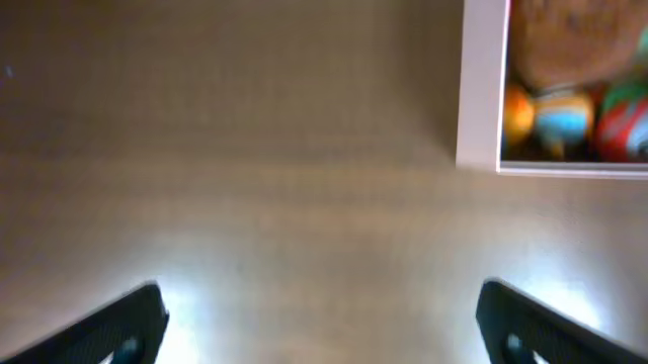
> How far should I advance the hand so its fingertips are level with the brown plush? Report lengths in mm.
226
> To point directly at the brown plush, which way does the arm need to shift in the wrist camera view, upward or downward?
up
> Looking at the image, how far left or right of the fingertips is the brown plush? Report lengths in mm. Positive means left.
-208
